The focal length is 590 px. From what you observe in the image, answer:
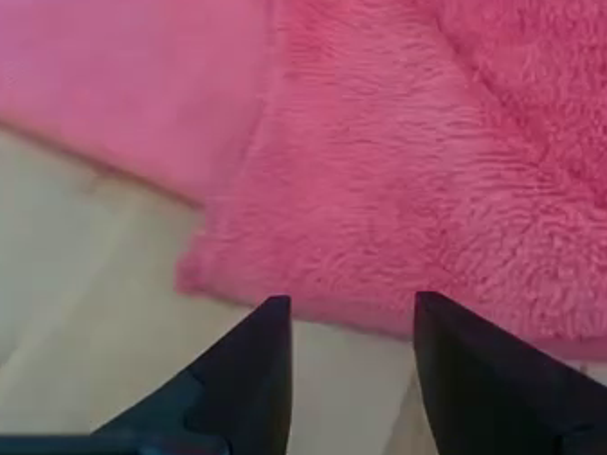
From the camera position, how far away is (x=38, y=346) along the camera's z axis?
0.131m

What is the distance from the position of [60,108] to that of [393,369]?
0.388 ft

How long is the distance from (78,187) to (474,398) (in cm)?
12.2

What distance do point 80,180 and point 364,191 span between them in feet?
0.257

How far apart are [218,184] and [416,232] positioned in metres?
0.054

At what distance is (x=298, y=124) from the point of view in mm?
162

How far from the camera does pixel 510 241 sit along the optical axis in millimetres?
127

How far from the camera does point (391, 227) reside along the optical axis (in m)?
0.141

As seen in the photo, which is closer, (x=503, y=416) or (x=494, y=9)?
(x=503, y=416)

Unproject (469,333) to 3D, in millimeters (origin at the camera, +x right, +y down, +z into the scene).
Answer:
(24, 15, 85)

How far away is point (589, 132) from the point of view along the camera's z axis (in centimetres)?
12.7

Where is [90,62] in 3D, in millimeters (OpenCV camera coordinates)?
(-67, -52, 181)

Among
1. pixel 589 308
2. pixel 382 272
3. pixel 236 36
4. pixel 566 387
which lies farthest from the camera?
pixel 236 36

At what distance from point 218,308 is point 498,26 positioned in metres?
0.096

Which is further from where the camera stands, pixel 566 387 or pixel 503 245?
pixel 503 245

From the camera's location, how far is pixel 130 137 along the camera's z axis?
164 mm

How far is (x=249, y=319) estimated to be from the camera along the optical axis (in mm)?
92

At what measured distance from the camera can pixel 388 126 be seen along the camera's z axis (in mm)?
151

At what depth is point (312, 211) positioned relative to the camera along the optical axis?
149 mm

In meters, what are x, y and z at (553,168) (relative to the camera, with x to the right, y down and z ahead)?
(0.055, -0.013, 0.129)

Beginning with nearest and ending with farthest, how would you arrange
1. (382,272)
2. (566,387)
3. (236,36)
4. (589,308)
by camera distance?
(566,387) < (589,308) < (382,272) < (236,36)

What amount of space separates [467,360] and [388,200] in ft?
0.226

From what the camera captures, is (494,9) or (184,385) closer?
(184,385)
